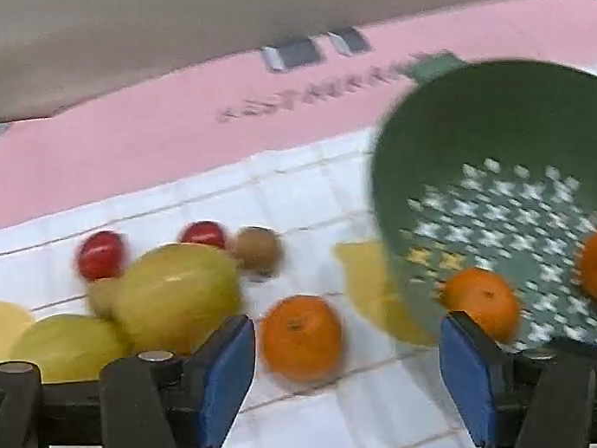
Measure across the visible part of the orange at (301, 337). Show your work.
Physical size: about 4.9 cm
Opposite edges: (301, 295), (301, 388)
Size in the image = 388 - 295 = 93 px
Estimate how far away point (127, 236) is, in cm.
39.1
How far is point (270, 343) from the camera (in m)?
0.314
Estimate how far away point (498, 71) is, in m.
0.375
